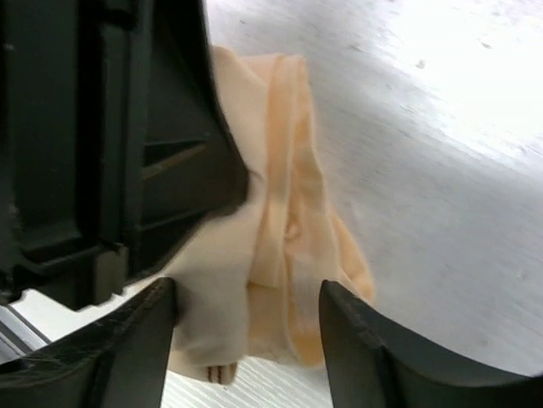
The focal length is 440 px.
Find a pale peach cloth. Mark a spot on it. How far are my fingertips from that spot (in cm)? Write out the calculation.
Where the fingertips would meet: at (239, 282), depth ≈ 14.9 cm
Pale peach cloth: at (248, 275), depth ≈ 15.5 cm
Ahead = object depth - fingertip depth = 15.5 - 14.9 = 0.6 cm
Right of the fingertips ≈ 0.3 cm
Down from the fingertips ≈ -0.2 cm
Straight-line distance = √(ahead² + right² + down²) = √(0.6² + 0.3² + (-0.2)²) = 0.7 cm
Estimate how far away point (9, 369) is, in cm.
7.4
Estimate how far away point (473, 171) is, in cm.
14.4
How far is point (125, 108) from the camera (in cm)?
7.3
